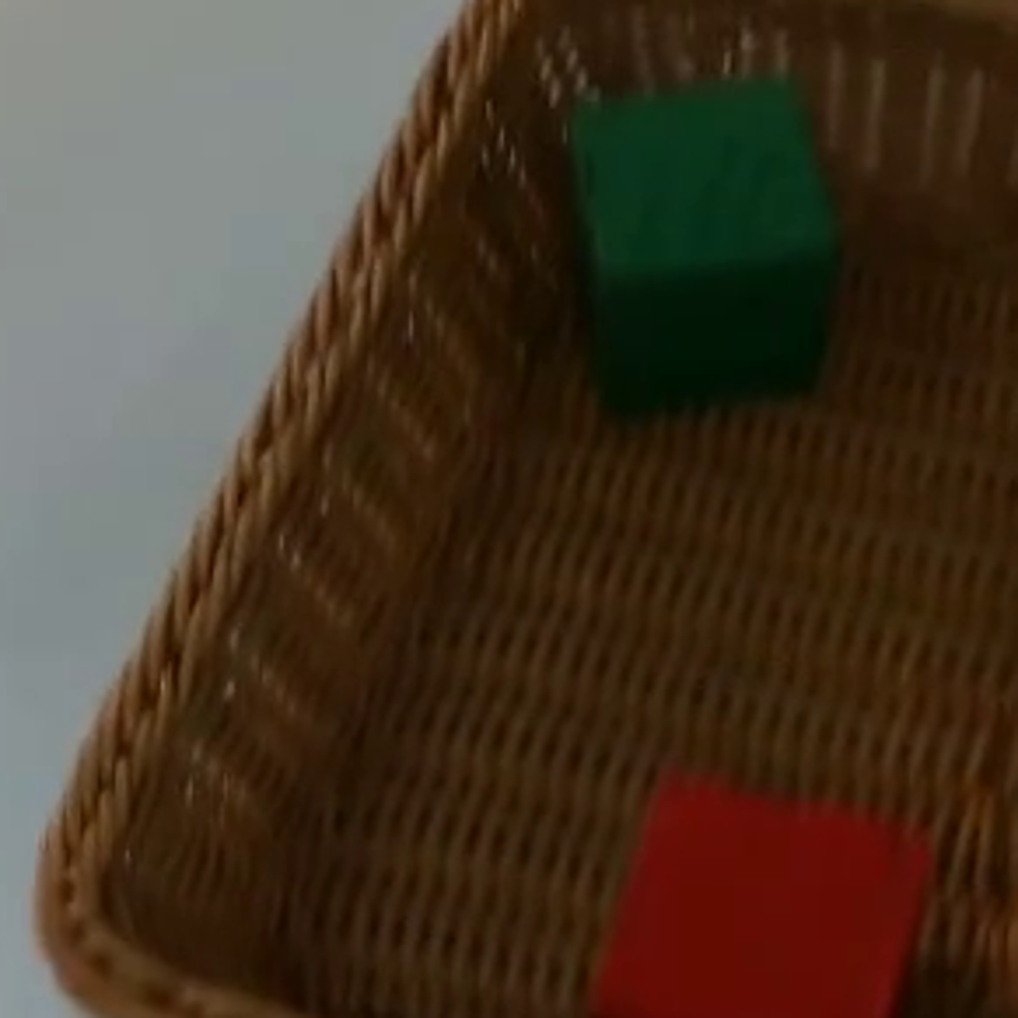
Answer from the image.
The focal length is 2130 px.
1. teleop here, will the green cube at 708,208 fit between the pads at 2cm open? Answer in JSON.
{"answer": false}
